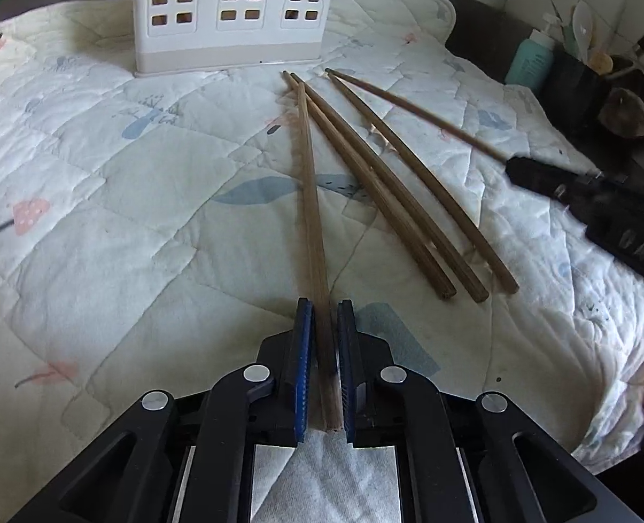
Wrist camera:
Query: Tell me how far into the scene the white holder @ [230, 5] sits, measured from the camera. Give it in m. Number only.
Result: 0.209
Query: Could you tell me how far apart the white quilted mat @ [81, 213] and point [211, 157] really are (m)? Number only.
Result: 0.081
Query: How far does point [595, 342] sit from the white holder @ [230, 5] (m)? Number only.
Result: 0.364
